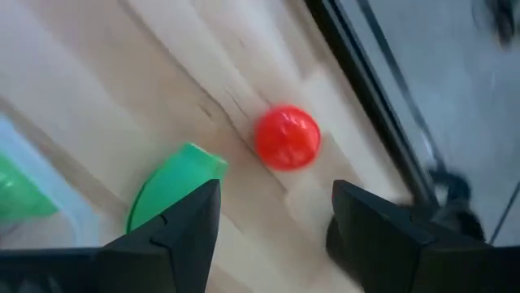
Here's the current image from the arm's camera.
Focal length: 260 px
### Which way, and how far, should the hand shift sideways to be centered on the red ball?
Right 0.012 m

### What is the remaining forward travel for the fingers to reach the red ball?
0.096 m

